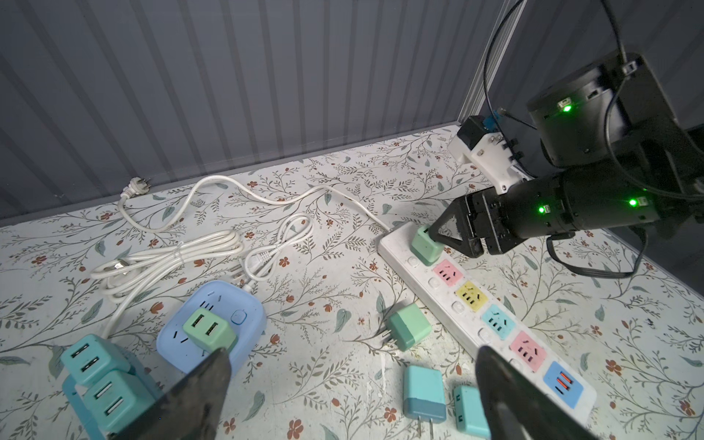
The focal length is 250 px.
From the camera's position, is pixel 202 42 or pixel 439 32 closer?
pixel 202 42

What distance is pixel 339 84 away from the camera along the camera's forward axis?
54.8cm

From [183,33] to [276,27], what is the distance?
145 millimetres

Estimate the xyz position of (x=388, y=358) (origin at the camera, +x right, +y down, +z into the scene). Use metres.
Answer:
(0.046, 0.165, 0.316)

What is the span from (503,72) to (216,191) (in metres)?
0.780

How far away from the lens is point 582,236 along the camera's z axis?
0.486m

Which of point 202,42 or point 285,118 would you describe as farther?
point 285,118

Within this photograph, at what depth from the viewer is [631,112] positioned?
0.174 meters

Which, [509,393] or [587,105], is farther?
[587,105]

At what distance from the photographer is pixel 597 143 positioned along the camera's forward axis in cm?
18.7

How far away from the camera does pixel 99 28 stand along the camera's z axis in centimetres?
33.9

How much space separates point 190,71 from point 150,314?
360 millimetres

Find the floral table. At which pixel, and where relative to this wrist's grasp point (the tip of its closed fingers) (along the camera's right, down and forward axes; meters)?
[343, 190], offset (-0.018, -0.108, 0.421)

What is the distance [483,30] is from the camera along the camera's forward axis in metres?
0.631

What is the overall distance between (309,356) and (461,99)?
77.6 centimetres

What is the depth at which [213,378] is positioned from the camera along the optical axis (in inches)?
3.30

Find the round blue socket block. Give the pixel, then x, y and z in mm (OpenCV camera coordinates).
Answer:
(251, 331), at (-120, 124, 295)

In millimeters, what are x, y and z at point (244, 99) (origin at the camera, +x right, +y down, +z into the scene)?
(-210, -218, 478)

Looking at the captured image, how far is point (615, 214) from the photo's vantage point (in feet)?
0.649
